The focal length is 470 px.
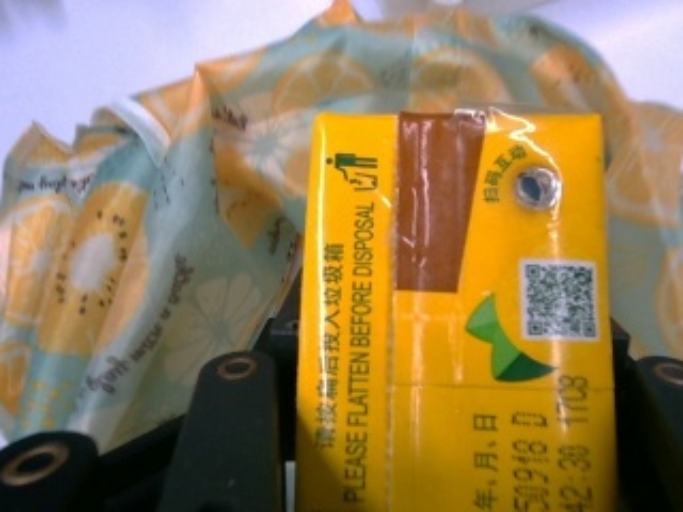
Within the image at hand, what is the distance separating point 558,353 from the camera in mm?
65

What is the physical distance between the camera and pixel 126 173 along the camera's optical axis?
0.452 feet

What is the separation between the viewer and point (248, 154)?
6.08 inches

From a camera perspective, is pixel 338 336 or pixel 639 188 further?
pixel 639 188

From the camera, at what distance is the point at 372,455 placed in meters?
0.07

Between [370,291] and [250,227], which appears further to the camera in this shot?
[250,227]

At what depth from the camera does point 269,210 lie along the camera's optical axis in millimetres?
184

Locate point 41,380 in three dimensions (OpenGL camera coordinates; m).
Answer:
(-0.073, -0.031, -0.119)

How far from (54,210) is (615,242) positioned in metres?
0.20

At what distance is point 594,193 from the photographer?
0.07 meters

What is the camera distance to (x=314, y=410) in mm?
70

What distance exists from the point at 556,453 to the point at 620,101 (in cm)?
11.1

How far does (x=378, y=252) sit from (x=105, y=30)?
23.8 centimetres

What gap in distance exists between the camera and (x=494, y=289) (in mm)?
68

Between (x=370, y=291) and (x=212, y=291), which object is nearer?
(x=370, y=291)

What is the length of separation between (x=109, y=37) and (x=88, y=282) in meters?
0.17

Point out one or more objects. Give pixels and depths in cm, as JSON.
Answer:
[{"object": "small yellow drink carton", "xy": [453, 353], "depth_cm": 6.8}]

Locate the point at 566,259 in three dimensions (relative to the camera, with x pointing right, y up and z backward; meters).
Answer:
(0.034, 0.000, -0.067)
